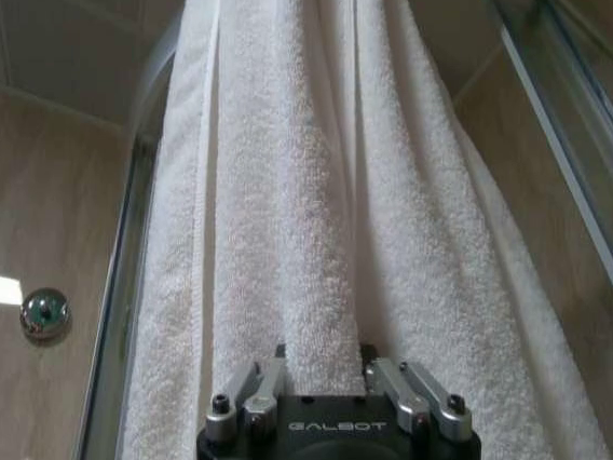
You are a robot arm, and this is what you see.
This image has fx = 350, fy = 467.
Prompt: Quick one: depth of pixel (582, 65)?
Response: Looks like 429 millimetres.

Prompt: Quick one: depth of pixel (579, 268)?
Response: Looks like 761 millimetres.

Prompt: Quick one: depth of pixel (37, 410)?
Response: Looks like 723 millimetres.

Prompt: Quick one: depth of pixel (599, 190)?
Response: Looks like 366 millimetres.

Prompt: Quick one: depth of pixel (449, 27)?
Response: Looks like 965 millimetres.

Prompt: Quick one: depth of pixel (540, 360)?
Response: Looks like 227 millimetres.

